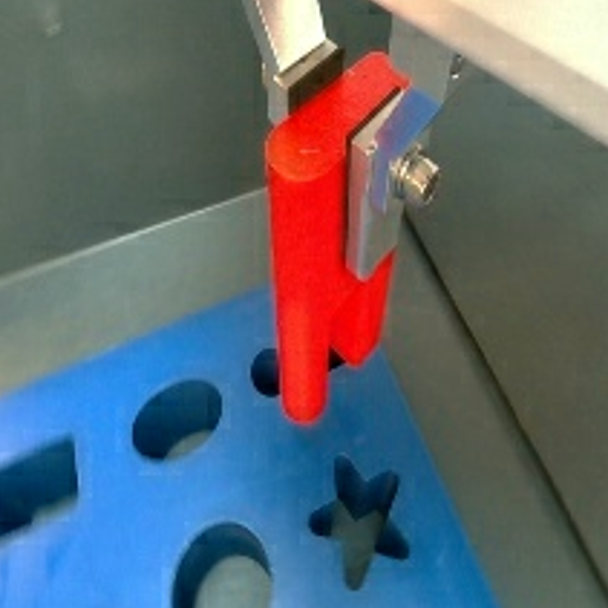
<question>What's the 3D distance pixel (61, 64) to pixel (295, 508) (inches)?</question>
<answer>9.7</answer>
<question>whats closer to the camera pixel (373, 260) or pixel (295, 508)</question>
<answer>pixel (373, 260)</answer>
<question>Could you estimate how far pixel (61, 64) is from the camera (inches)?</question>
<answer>11.1</answer>
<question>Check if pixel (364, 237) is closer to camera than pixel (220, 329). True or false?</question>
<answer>True.</answer>
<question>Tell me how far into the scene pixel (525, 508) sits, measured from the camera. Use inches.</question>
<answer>10.2</answer>
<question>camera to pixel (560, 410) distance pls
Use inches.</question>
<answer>10.1</answer>
